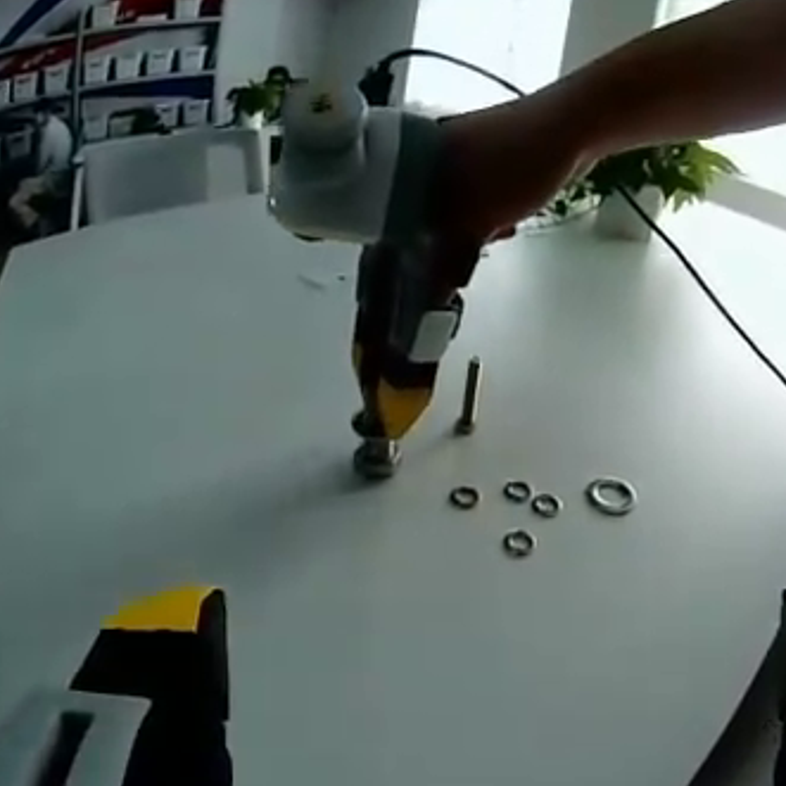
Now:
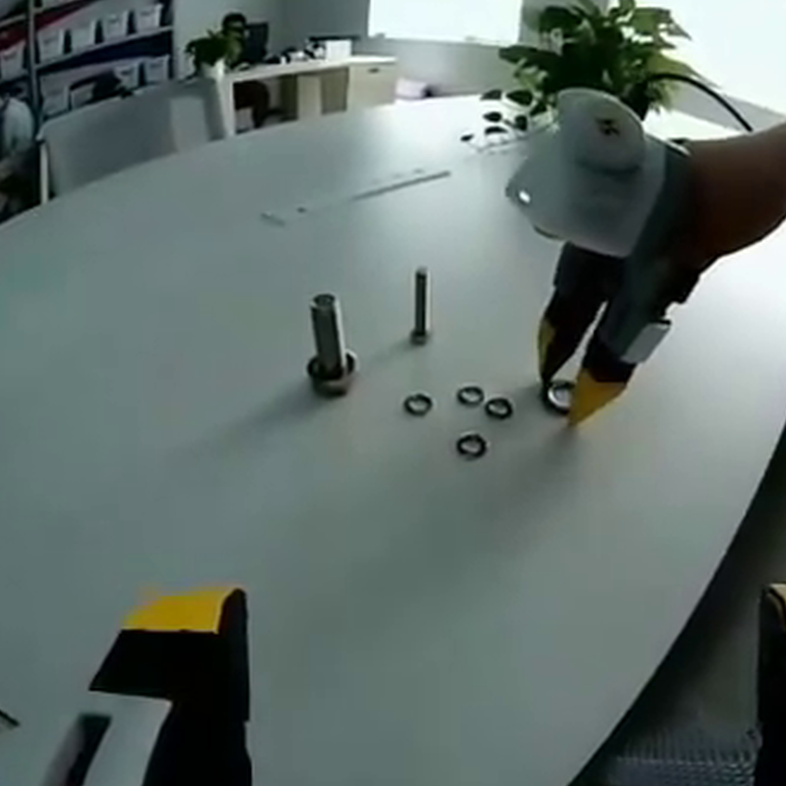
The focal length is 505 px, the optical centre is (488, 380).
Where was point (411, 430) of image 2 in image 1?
[457, 523]
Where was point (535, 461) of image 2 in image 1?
[583, 562]
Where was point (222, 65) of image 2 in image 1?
[260, 117]
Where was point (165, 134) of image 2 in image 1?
[200, 178]
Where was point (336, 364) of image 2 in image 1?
[380, 448]
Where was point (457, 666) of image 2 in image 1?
[503, 767]
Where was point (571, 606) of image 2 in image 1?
[618, 709]
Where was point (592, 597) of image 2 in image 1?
[639, 700]
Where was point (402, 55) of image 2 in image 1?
hidden
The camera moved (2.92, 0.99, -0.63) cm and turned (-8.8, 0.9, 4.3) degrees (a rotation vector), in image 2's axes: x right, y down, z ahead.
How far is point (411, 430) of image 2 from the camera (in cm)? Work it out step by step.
Same point in image 1: (457, 523)
Lens distortion: small
With the camera's turn undone = (457, 523) rotated by (8.8, -0.9, -4.3) degrees = (458, 444)
Parallax in x = 458 - 411 = 47 px
Pixels from centre = 458 - 488 = -30 px
Depth = (focal length · move right - pixels from centre · move ahead) / parallax = (505 · 2.92 - (-30) · (-0.63)) / 47 = (1474.6 - 18.9) / 47 = 1455.7 / 47 = 31.0 cm
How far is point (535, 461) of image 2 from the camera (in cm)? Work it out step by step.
Same point in image 1: (583, 562)
Lens distortion: too large to triangulate
Depth ≈ 30.3 cm
